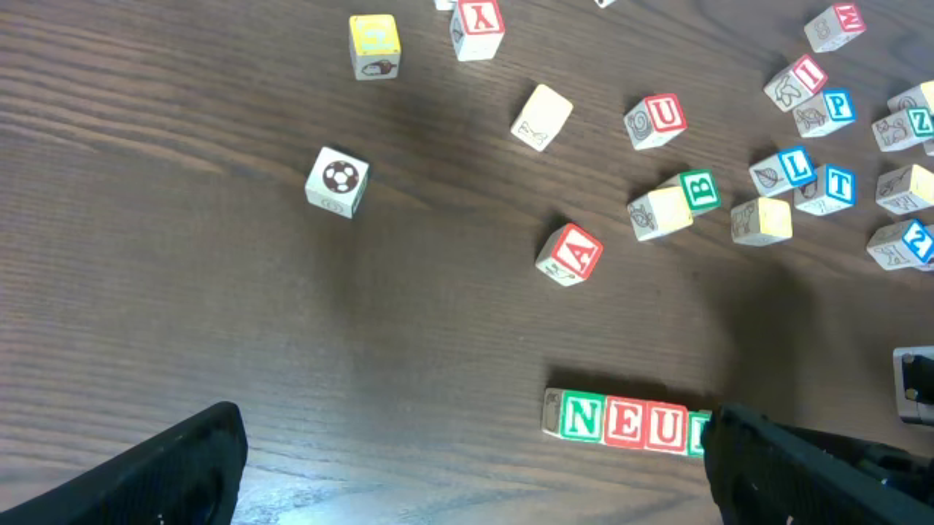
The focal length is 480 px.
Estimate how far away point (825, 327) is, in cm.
39.2
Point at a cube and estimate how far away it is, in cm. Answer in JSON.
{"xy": [568, 251], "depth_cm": 31.6}
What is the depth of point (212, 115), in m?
0.309
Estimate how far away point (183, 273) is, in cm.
28.6
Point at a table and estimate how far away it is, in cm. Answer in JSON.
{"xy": [219, 321], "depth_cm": 28.5}
